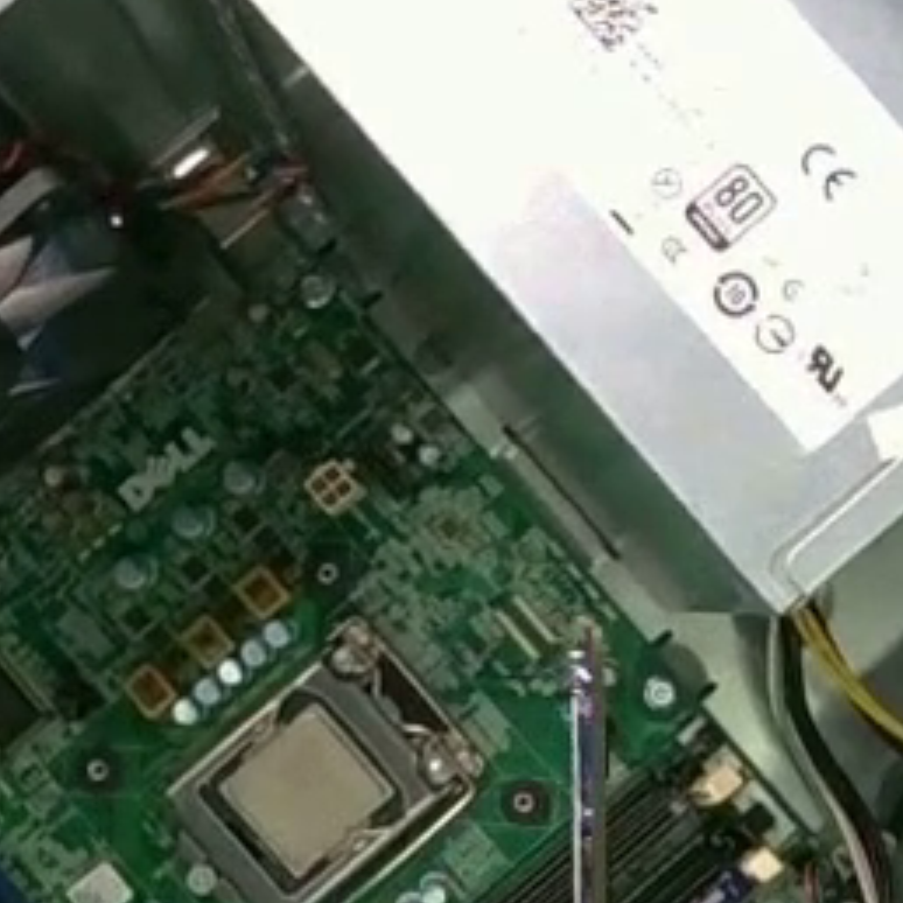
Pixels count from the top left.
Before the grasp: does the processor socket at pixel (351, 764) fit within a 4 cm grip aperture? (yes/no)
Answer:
No.
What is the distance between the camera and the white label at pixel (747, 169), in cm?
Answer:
20.6
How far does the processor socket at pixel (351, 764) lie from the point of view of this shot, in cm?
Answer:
33.8
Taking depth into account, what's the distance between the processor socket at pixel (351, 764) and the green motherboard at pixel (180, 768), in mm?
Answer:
43
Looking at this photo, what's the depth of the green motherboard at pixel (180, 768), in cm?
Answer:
34.1
